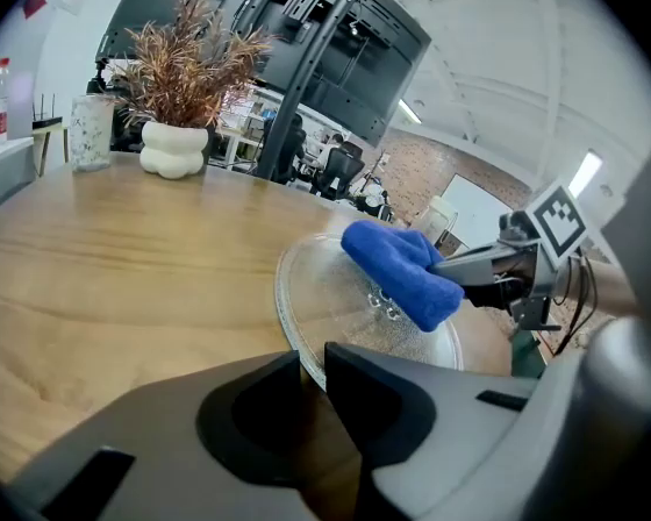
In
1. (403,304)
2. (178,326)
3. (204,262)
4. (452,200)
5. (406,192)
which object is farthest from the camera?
(406,192)

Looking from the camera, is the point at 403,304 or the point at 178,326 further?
the point at 403,304

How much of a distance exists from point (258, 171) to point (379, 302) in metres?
0.55

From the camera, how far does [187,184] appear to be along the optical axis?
217 millimetres

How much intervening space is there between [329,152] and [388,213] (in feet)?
6.45

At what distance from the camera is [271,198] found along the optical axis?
0.32 metres

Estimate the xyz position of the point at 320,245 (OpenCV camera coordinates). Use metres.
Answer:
(-0.007, -0.020, 0.241)

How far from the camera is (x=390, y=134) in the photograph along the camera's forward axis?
414.8 cm

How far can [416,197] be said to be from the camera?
379.5cm

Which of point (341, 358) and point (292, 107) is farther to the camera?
point (292, 107)

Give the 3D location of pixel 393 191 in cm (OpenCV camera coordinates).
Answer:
(173.2, -174.8, 417.6)

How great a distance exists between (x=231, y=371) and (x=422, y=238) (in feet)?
0.80

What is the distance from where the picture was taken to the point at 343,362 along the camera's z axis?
3.41 inches

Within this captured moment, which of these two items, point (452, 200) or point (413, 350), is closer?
point (413, 350)

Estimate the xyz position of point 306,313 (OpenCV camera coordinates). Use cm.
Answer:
(-1.6, 4.5, 14.4)

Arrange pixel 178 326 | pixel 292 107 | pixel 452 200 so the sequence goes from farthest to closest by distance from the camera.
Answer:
pixel 452 200
pixel 292 107
pixel 178 326

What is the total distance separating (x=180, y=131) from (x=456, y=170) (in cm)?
465.0

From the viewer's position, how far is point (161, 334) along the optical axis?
0.08 m

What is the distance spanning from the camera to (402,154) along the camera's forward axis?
396.7 cm

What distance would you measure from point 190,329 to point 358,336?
0.13 meters

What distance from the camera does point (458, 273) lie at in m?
0.18

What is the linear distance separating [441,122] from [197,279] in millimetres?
5090

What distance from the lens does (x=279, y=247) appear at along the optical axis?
20.7 cm
